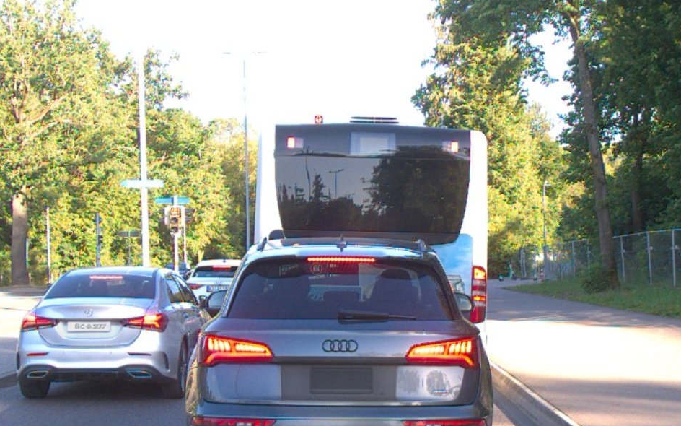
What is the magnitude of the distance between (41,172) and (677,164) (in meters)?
40.7

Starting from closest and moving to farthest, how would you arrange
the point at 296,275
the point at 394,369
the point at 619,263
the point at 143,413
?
1. the point at 394,369
2. the point at 296,275
3. the point at 143,413
4. the point at 619,263

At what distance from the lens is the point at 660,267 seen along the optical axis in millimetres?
42586

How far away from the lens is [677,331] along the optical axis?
1985cm

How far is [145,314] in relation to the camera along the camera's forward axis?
1224 cm

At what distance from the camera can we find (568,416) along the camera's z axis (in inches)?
401

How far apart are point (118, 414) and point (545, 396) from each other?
14.1 ft

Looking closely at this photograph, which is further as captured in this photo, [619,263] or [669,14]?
[619,263]

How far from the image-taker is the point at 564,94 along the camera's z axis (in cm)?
5058

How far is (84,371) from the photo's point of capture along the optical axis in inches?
474

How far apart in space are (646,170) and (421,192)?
140 ft

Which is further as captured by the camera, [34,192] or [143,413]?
[34,192]

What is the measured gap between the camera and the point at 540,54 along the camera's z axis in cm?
4392

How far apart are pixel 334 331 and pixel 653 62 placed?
36.4 metres

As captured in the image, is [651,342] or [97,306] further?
[651,342]

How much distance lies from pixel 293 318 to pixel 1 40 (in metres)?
65.3

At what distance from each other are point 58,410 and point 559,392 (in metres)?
5.14

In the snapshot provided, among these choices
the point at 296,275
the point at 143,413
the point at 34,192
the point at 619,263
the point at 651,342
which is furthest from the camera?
the point at 34,192

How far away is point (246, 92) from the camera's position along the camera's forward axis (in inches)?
2508

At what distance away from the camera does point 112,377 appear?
12.2 meters

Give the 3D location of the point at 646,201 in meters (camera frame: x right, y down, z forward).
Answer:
(13.82, -0.48, 52.23)

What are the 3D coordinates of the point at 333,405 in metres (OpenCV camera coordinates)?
(-0.04, 1.02, 6.45)

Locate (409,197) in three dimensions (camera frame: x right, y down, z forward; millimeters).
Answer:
(732, -158, 12330)
